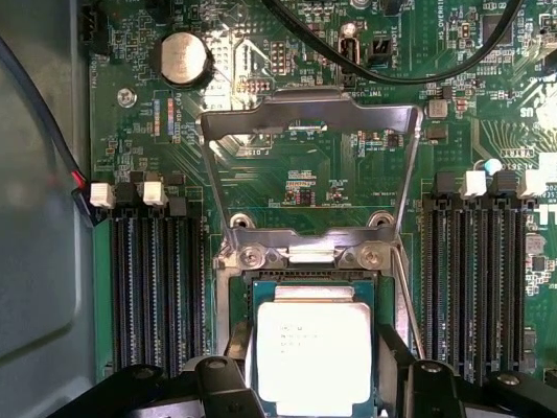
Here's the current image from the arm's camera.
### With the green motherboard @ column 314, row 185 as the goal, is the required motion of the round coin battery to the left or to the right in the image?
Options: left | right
right

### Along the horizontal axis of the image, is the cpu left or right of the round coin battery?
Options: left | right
right

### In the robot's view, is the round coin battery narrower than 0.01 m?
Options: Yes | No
No

